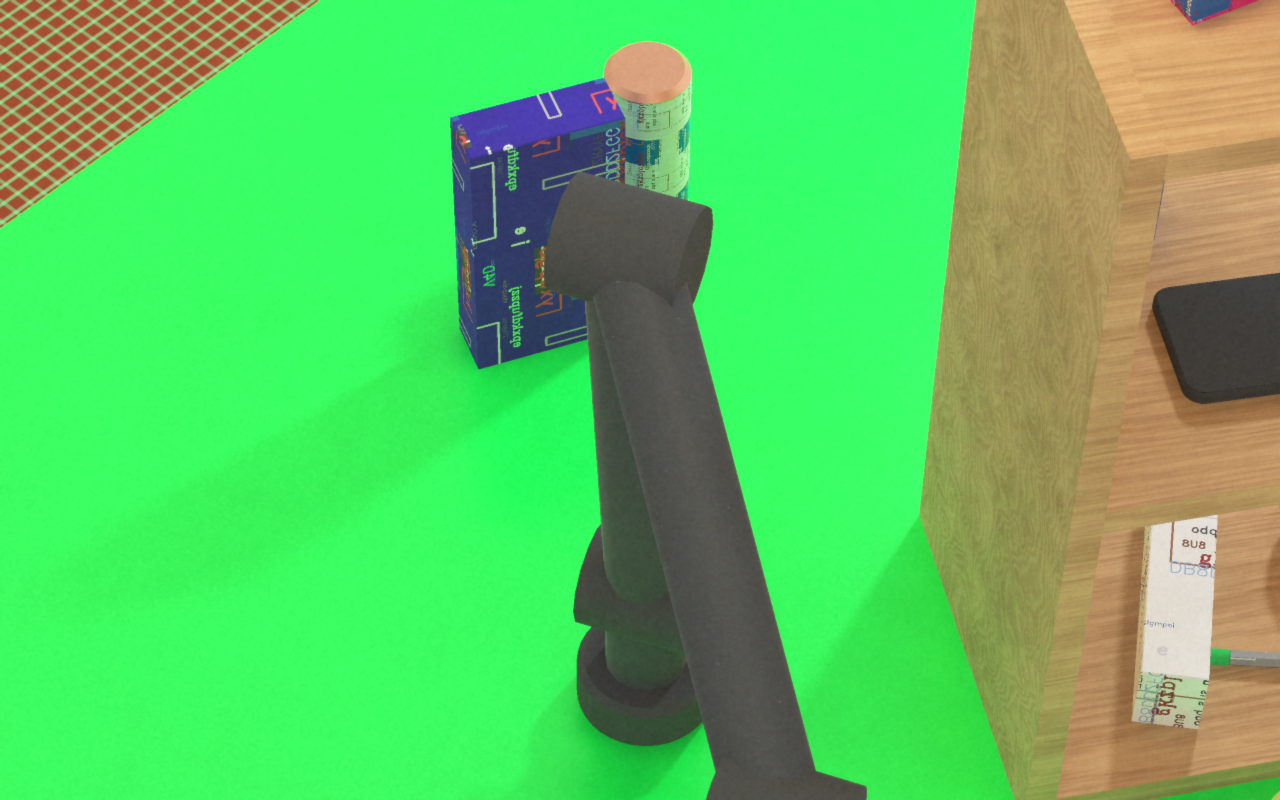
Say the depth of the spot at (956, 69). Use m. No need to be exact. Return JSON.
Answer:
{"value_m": 2.3}
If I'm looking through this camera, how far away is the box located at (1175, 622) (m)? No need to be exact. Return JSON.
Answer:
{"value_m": 2.0}
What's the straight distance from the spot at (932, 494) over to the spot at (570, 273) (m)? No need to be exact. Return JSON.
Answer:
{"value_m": 0.5}
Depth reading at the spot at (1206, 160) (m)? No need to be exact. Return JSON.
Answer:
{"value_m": 1.6}
